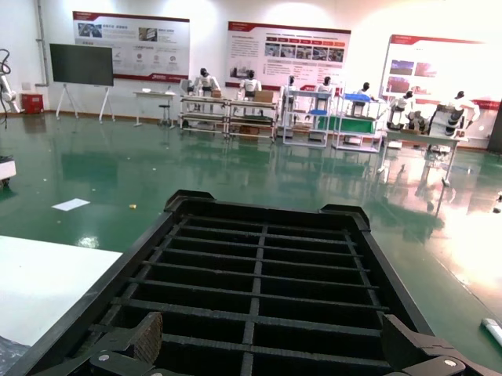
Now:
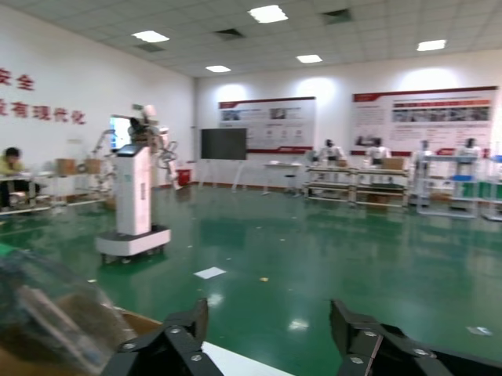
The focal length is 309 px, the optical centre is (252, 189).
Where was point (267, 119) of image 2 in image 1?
[136, 40]
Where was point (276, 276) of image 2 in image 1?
[151, 206]
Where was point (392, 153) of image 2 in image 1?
[263, 86]
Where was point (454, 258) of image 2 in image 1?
[306, 179]
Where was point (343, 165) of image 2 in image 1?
[218, 96]
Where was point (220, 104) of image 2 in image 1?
[75, 14]
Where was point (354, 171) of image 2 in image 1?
[228, 102]
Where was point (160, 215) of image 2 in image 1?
[4, 147]
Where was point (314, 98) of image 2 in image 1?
[189, 21]
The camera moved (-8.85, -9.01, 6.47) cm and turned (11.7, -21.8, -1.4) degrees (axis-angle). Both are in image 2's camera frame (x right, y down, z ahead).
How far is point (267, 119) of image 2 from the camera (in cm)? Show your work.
Same point in image 1: (136, 40)
Lens distortion: small
Corrected for the turn = (136, 40) rotated by (-11.7, 21.8, 1.4) degrees = (265, 117)
Shift in x = 265 - 267 = -2 px, too small to triangulate
Estimated depth ≈ 807.1 cm
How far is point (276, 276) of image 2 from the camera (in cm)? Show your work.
Same point in image 1: (151, 206)
Lens distortion: small
Corrected for the turn = (151, 206) rotated by (-11.7, 21.8, 1.4) degrees = (270, 268)
Shift in y = 268 - 276 = -8 px, too small to triangulate
Estimated depth ≈ 287.5 cm
